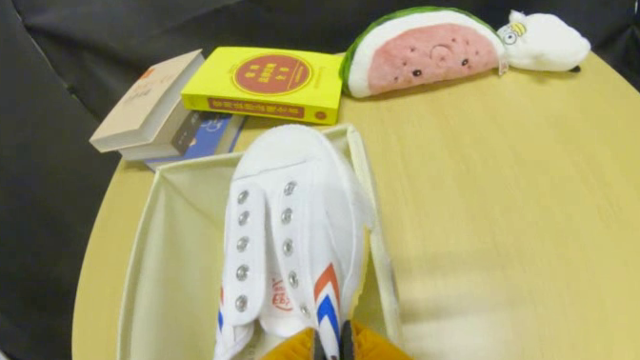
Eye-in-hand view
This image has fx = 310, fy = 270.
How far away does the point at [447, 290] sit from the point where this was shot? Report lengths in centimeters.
Approximately 27.3cm
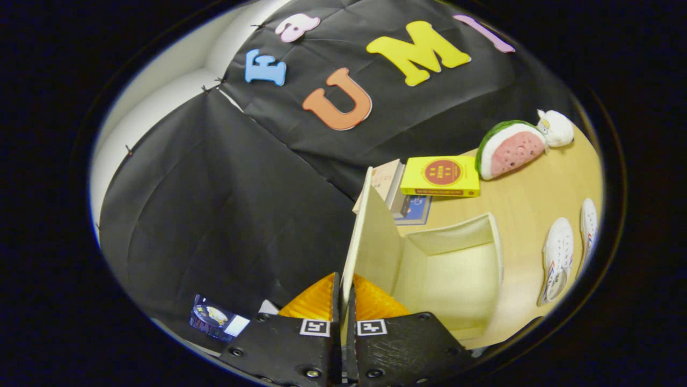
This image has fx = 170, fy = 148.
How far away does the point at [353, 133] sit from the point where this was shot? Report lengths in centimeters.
Approximately 83.0cm
